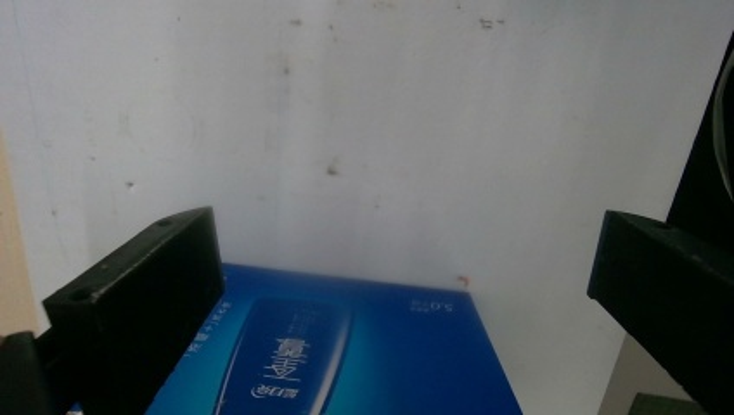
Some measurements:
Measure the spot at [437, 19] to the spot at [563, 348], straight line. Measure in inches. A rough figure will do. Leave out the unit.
11
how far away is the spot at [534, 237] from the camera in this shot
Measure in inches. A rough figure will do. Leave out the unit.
11
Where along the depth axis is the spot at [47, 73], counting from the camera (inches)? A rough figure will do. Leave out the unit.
10
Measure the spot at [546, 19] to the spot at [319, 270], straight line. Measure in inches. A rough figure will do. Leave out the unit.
9
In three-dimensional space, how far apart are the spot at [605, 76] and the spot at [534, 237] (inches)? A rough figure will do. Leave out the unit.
5
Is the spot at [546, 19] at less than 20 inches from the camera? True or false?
true
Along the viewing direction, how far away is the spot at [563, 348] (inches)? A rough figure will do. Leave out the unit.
12
